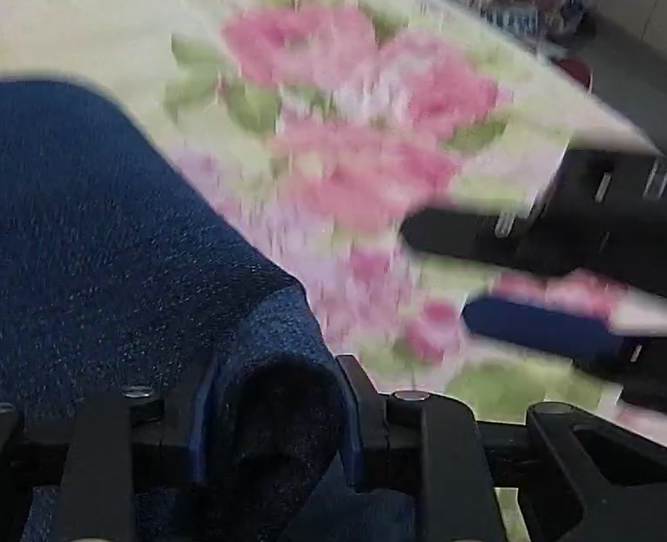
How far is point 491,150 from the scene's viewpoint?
15.63 inches

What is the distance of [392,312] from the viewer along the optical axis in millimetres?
277

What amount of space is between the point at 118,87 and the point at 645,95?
2501mm

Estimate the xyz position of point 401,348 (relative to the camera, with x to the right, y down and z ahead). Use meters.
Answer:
(0.028, 0.032, 0.262)

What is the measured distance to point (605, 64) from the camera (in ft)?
8.077

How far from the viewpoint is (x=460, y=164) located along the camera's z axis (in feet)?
1.235

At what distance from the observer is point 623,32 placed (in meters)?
2.728

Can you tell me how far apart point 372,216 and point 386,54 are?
0.642 feet

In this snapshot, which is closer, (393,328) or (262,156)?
(393,328)

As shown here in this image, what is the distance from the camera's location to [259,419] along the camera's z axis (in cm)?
13.3

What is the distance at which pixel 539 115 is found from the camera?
0.448m

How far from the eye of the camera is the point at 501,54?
0.515 m

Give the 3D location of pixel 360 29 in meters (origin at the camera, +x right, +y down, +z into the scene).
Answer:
(0.024, -0.192, 0.491)

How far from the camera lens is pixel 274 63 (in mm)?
427

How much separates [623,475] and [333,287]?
0.665ft

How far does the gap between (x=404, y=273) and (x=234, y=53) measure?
223 millimetres

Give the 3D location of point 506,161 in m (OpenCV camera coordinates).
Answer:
(0.109, -0.067, 0.392)

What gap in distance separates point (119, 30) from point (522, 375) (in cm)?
34.9

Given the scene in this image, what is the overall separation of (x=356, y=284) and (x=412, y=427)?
183 millimetres
